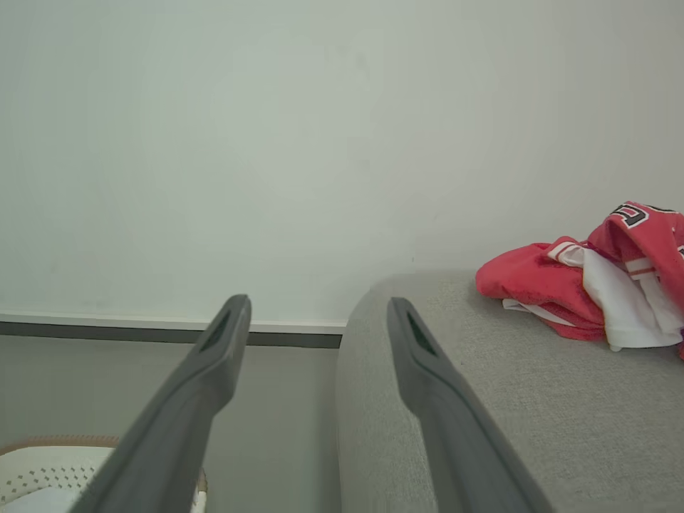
What's the depth to the red clothing near (x=638, y=286)? -> 12.2 in.
What's the depth to the grey seat near (x=546, y=413)? -> 10.0 in.
What's the depth to the surface at (x=626, y=364)? -> 11.5 in.
What's the depth to the surface at (x=645, y=134)? -> 25.6 in.
What's the depth to the surface at (x=331, y=45)? -> 22.5 in.
What's the depth to the surface at (x=32, y=204)? -> 25.2 in.
Camera distance of the surface at (x=675, y=55)? -> 23.3 in.
